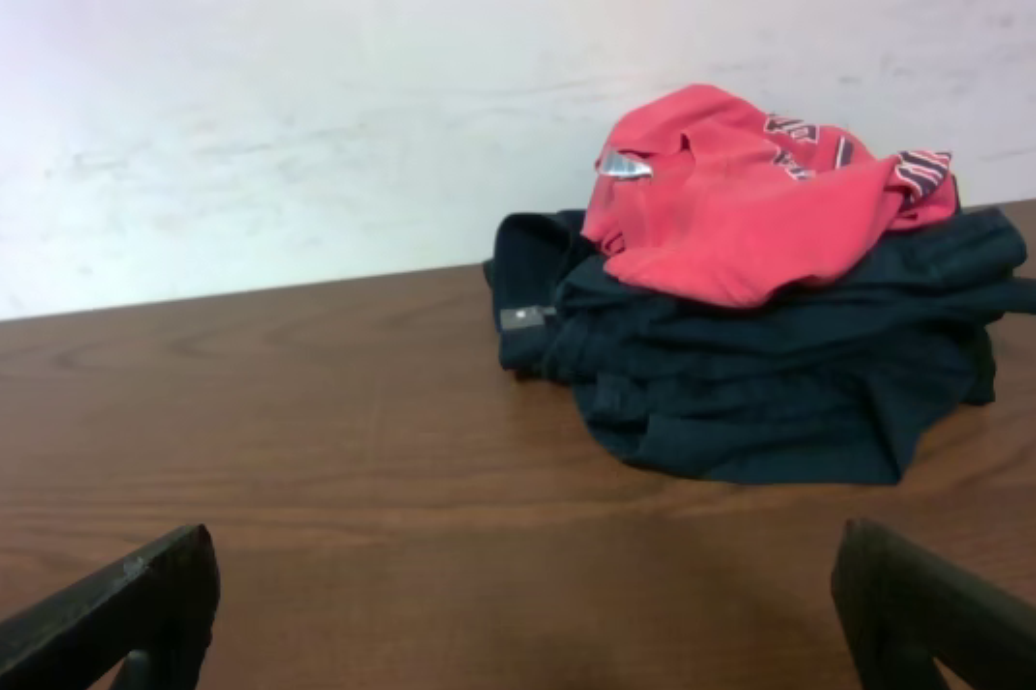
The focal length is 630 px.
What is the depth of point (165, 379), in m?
0.506
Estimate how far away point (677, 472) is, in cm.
33.5
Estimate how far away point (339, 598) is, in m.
0.299
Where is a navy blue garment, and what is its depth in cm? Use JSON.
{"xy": [785, 393], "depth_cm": 34.1}
